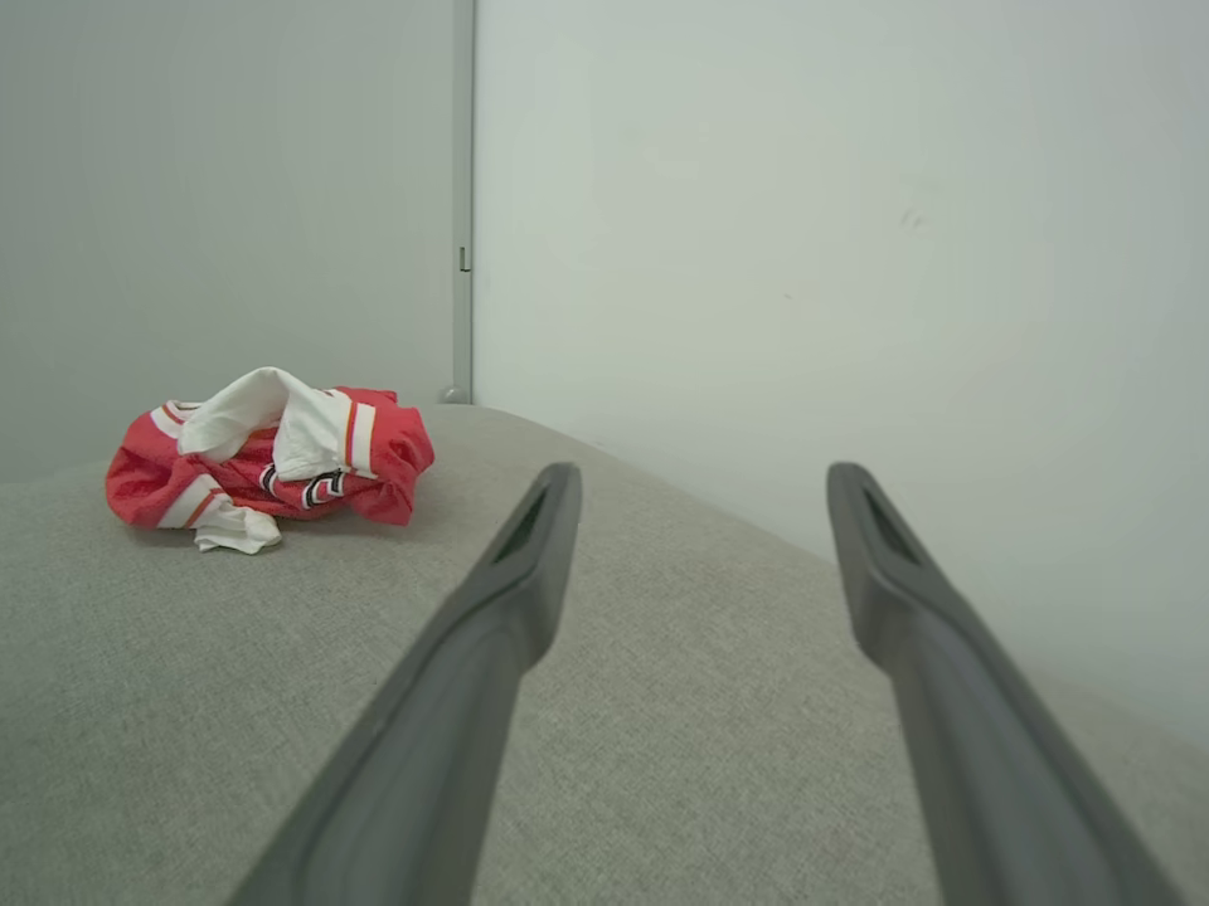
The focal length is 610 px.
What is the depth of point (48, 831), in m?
0.199
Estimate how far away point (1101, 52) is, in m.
0.444
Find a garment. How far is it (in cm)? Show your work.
Position in the image: (271, 459)
Endpoints: (104, 489), (425, 430)
Size in the image = sqrt((425 - 104)**2 + (489 - 430)**2) = 326 px
Real size ~ 19.7 cm
Depth = focal length * real size / size in the image = 610 * 19.7 / 326 = 36.9 cm
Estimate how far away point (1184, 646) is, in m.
0.470
